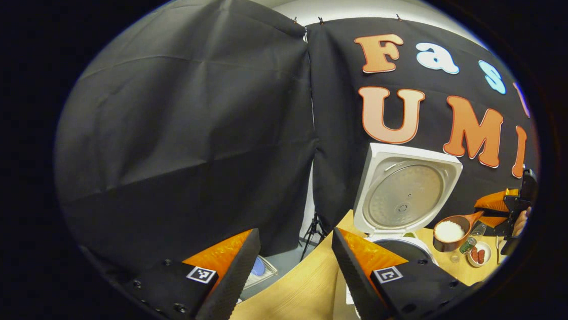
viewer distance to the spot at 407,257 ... 23.9 centimeters.
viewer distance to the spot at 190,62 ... 39.8 centimeters.
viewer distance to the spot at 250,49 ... 55.9 centimeters.
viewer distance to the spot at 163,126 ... 39.2 centimeters.
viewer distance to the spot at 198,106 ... 46.5 centimeters.
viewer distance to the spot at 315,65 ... 84.9 centimeters.
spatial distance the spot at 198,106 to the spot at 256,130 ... 26.7 centimeters.
